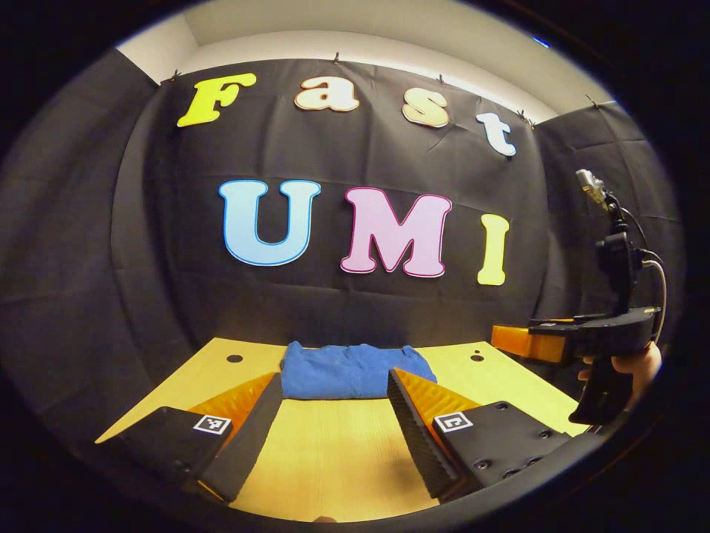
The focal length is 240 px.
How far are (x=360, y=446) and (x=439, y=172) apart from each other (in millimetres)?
918

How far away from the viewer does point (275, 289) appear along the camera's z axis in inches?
29.34

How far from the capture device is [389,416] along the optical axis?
436 mm

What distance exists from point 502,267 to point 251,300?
962 millimetres

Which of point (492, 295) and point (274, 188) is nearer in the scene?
point (274, 188)

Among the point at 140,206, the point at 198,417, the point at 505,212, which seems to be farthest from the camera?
the point at 505,212

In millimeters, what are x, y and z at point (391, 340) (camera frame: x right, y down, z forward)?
(139, 308, 823)

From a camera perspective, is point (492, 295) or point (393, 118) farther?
point (492, 295)

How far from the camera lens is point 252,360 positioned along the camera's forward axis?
0.665 metres

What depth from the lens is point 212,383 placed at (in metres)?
0.490

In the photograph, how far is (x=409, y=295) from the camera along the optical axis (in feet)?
2.614

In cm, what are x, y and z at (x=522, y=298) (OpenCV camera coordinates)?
(75.9, 15.5, 86.0)

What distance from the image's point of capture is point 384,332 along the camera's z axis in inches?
32.16

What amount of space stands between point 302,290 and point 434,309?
47.2cm

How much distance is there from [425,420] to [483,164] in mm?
999

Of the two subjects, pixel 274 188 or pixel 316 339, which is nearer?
pixel 274 188

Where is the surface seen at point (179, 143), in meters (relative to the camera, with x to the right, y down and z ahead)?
(-0.643, -0.543, 0.590)

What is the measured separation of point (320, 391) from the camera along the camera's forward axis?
1.664ft

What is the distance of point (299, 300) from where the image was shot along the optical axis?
2.501 feet

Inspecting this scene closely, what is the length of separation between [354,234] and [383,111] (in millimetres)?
547

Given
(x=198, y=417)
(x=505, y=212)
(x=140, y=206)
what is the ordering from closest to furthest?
1. (x=198, y=417)
2. (x=140, y=206)
3. (x=505, y=212)

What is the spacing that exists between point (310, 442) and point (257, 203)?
2.442 ft

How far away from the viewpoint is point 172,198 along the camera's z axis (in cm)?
62.2
